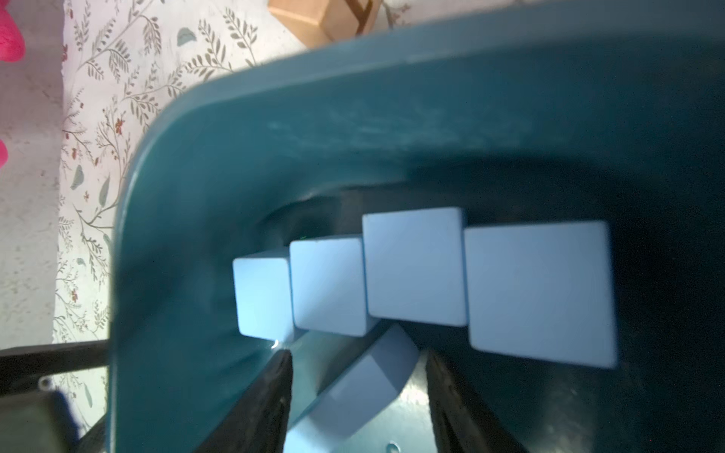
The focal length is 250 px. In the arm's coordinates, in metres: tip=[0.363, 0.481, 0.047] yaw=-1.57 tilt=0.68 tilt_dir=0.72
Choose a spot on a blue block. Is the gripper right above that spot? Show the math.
Blue block: pixel (326, 260)
Where the gripper would land: (361, 366)
Gap right in the picture ≈ -0.007 m
Gap up in the picture ≈ 0.038 m
Picture right, in the arm's axes = (cos(yaw), sin(yaw)) = (cos(-1.57), sin(-1.57)) = (0.001, -1.000)
Picture up, in the arm's axes = (-sin(yaw), cos(yaw)) = (1.000, 0.001)
Move = gap right * picture right + gap up * picture up = -0.007 * (0.001, -1.000) + 0.038 * (1.000, 0.001) = (0.038, 0.007) m
Goal = tip + move = (0.363, 0.481) + (0.038, 0.007) = (0.401, 0.488) m
Length of the move = sqrt(0.038^2 + 0.007^2) = 0.039 m
Lined up (within 0.02 m)? 0.039 >= 0.02, so no
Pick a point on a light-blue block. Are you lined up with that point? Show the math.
Light-blue block: pixel (537, 269)
Where the gripper would land: (361, 366)
Gap right in the picture ≈ 0.054 m
Gap up in the picture ≈ 0.039 m
Picture right, in the arm's axes = (cos(yaw), sin(yaw)) = (cos(-1.57), sin(-1.57)) = (0.001, -1.000)
Picture up, in the arm's axes = (-sin(yaw), cos(yaw)) = (1.000, 0.001)
Move = gap right * picture right + gap up * picture up = 0.054 * (0.001, -1.000) + 0.039 * (1.000, 0.001) = (0.039, -0.054) m
Goal = tip + move = (0.363, 0.481) + (0.039, -0.054) = (0.402, 0.427) m
Length of the move = sqrt(0.039^2 + (-0.054)^2) = 0.067 m
Lined up (within 0.02 m)? 0.067 >= 0.02, so no
